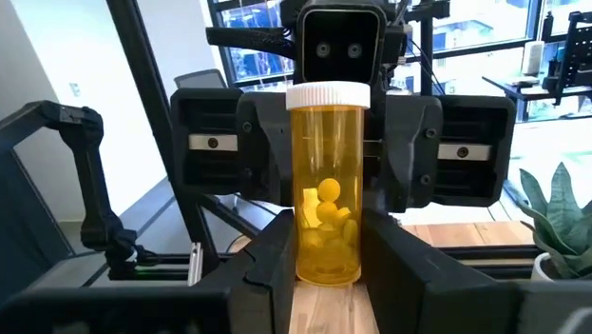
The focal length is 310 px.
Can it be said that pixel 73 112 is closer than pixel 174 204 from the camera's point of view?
Yes

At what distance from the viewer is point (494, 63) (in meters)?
3.106

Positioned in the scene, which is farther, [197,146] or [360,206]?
[197,146]

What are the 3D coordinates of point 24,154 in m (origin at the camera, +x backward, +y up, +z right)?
(-2.176, 0.087, -1.916)

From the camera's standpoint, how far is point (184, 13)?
3106mm

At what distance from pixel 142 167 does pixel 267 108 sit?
3.404 meters

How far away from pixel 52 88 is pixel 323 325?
2.758 metres

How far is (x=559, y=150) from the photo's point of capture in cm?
264.6

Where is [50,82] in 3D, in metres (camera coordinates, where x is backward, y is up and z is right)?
(-2.331, 0.639, -1.851)

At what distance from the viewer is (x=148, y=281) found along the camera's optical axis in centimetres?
73.1

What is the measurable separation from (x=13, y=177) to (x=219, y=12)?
2.392 m

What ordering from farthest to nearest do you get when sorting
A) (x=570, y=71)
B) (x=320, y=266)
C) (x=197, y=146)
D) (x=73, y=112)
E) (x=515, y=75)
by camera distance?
(x=515, y=75) > (x=570, y=71) > (x=73, y=112) > (x=197, y=146) > (x=320, y=266)

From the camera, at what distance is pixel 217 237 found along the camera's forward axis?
692 millimetres

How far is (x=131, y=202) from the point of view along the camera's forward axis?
302.8 cm

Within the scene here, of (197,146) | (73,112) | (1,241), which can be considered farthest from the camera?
(1,241)

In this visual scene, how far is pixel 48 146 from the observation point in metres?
2.337

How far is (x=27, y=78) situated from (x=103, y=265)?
150.4cm

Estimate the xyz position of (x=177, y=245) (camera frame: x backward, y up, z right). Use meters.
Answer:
(-2.334, -0.590, -0.898)

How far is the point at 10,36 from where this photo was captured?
7.226 ft

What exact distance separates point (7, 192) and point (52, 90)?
815 mm

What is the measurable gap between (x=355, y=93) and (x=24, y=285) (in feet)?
9.146

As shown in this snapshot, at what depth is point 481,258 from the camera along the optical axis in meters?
0.614

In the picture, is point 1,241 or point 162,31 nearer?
point 1,241
